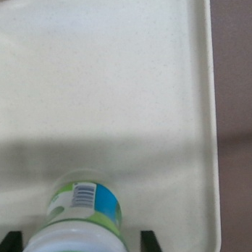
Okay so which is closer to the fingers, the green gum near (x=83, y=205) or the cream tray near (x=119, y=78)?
the green gum
